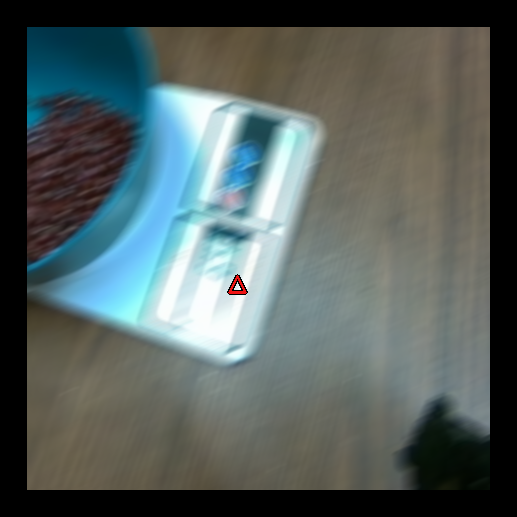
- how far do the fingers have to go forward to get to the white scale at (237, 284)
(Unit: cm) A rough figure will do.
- About 16 cm.
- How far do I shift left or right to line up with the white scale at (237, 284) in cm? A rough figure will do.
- 2 cm right.
